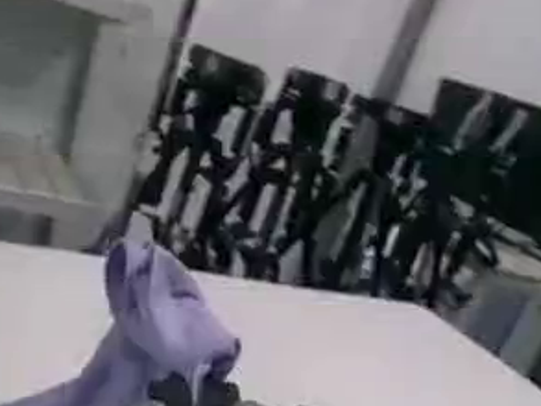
depth from camera for point column 4, row 346
No need to be exact. Tell me briefly.
Answer:
I'd say 0.5 m.
Tell me how far into the scene point column 8, row 96 sits, measured from the camera. No need to be exact. Tell me briefly.
Answer:
It's 1.3 m away.
What's the camera depth reading for point column 174, row 240? No need to be exact. Tell me briefly.
Answer:
It's about 1.3 m away.
Compute the depth of point column 296, row 100 in camera coordinates. No need to be exact. Tell me briefly.
Answer:
About 1.5 m.
Find the depth of point column 307, row 390. No need to be exact. Tell me briefly.
Answer:
It's roughly 0.6 m from the lens.
Quick one: depth of point column 492, row 28? No need to be exact. Tell me briefly.
Answer:
I'd say 2.3 m.
